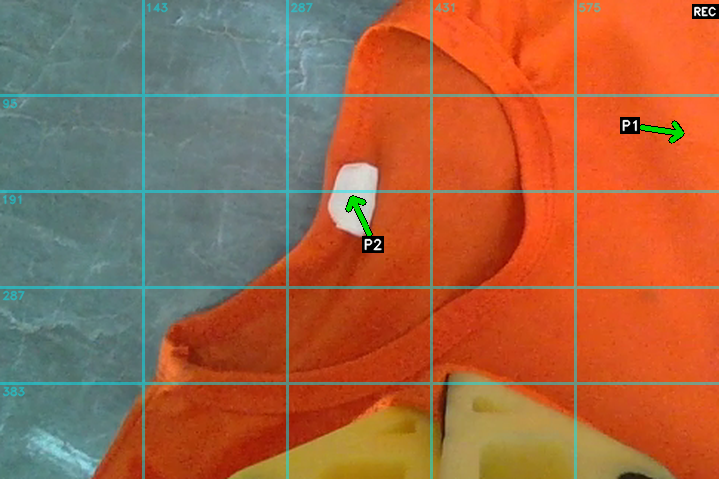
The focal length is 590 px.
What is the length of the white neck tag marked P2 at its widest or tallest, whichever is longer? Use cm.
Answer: 2.5 centimeters
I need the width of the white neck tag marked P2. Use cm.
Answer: 1.6 centimeters
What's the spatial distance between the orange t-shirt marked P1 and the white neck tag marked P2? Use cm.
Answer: 13.7 centimeters
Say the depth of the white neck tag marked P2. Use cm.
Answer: 21.2 centimeters
